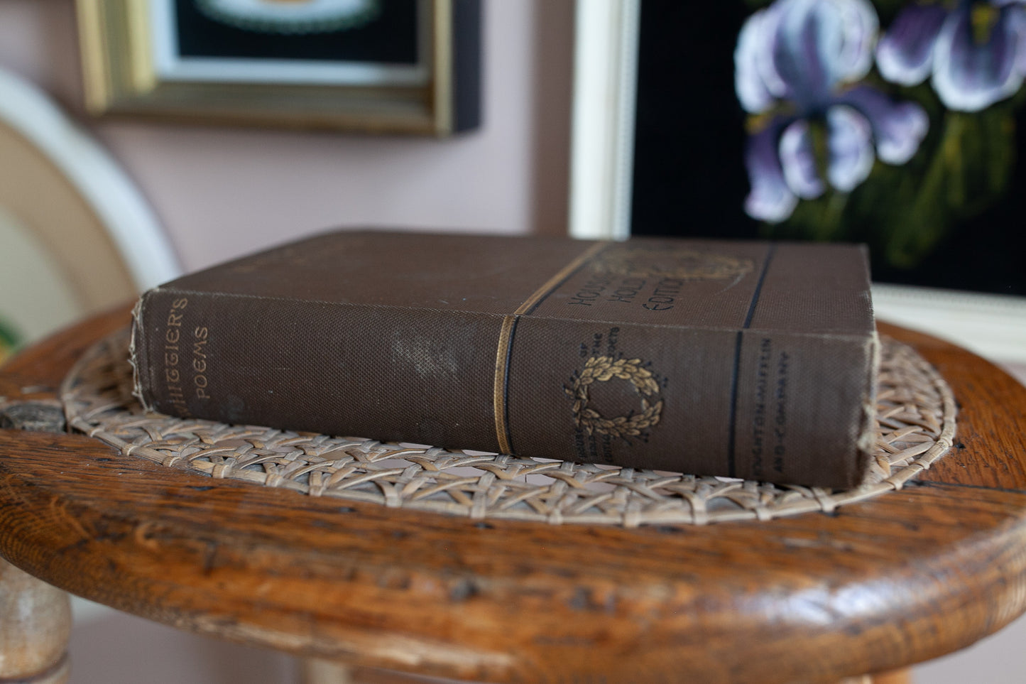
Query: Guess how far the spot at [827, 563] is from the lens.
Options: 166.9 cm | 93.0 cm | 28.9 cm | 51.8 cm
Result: 28.9 cm
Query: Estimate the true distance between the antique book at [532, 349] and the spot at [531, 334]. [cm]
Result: 0.4 cm
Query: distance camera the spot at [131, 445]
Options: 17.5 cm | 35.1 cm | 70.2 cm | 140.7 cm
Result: 35.1 cm
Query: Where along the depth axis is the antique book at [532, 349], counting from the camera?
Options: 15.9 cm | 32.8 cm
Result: 32.8 cm
